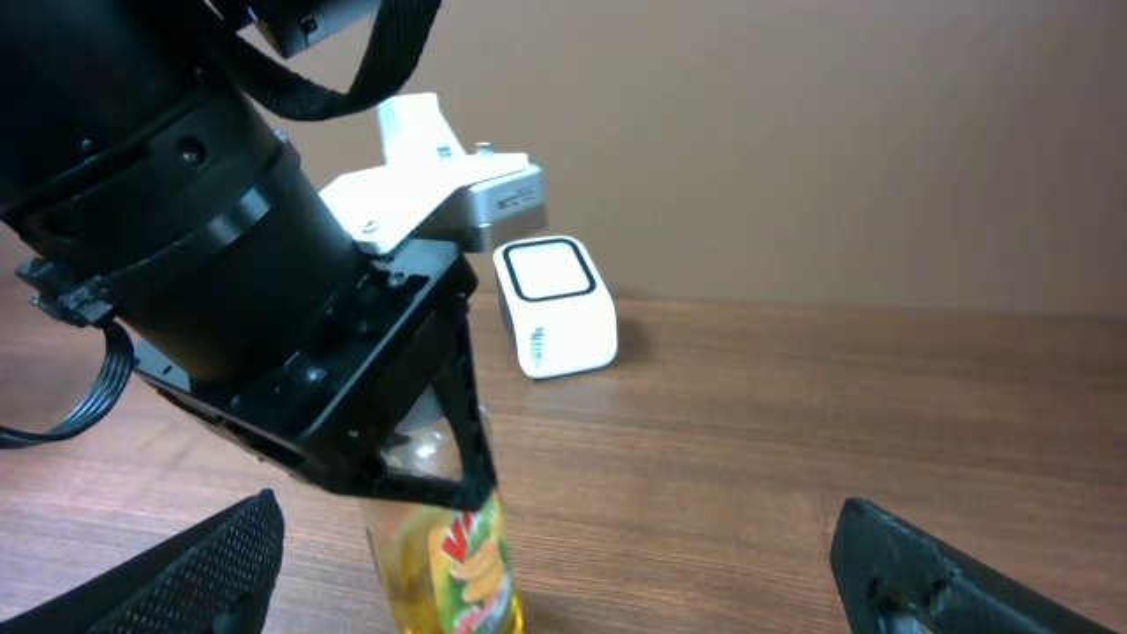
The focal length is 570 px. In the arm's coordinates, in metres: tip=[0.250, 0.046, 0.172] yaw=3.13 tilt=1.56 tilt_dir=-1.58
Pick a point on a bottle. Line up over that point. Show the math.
Bottle: at (441, 546)
Where the gripper would land: below the image
Offset right in the image ≈ -0.048 m
Offset up in the image ≈ 0.084 m
Image right, in the arm's axes = (cos(yaw), sin(yaw)) = (cos(3.13), sin(3.13)) = (-1.000, 0.012)
Image up, in the arm's axes = (-sin(yaw), cos(yaw)) = (-0.012, -1.000)
Move = offset right × image right + offset up × image up = -0.048 × (-1.000, 0.012) + 0.084 × (-0.012, -1.000) = (0.047, -0.085) m
Target = tip + move = (0.250, 0.046) + (0.047, -0.085) = (0.297, -0.039) m
Distance to move = √(0.047² + (-0.085)²) = 0.097 m
Lined up to begin with (within 0.02 m)? 0.097 ≥ 0.02, so no
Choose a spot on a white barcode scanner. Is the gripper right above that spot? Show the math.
White barcode scanner: at (557, 305)
Where the gripper would land: below the image
Offset right in the image ≈ -0.008 m
Offset up in the image ≈ 0.370 m
Image right, in the arm's axes = (cos(yaw), sin(yaw)) = (cos(3.13), sin(3.13)) = (-1.000, 0.012)
Image up, in the arm's axes = (-sin(yaw), cos(yaw)) = (-0.012, -1.000)
Move = offset right × image right + offset up × image up = -0.008 × (-1.000, 0.012) + 0.370 × (-0.012, -1.000) = (0.004, -0.370) m
Target = tip + move = (0.250, 0.046) + (0.004, -0.370) = (0.254, -0.324) m
Distance to move = √(0.004² + (-0.370)²) = 0.370 m
Lined up (within 0.02 m)? 0.370 ≥ 0.02, so no
